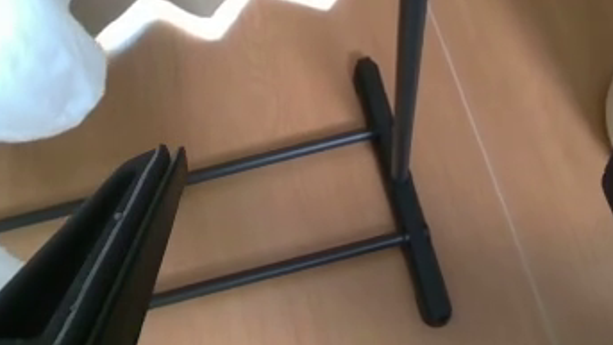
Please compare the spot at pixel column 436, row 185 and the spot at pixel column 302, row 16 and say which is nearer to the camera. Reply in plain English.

Of the spot at pixel column 436, row 185 and the spot at pixel column 302, row 16, nearest the camera position is the spot at pixel column 436, row 185.

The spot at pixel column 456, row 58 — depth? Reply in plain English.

The camera is separated from the spot at pixel column 456, row 58 by 0.908 meters.

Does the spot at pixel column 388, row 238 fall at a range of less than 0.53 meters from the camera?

no

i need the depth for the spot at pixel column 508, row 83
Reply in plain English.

The z-distance from the camera to the spot at pixel column 508, row 83 is 0.881 meters.

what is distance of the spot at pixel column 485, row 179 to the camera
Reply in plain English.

In camera coordinates, the spot at pixel column 485, row 179 has a depth of 0.825 meters.

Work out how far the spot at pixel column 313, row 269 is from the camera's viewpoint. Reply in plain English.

Looking through the camera, the spot at pixel column 313, row 269 is about 0.802 meters away.

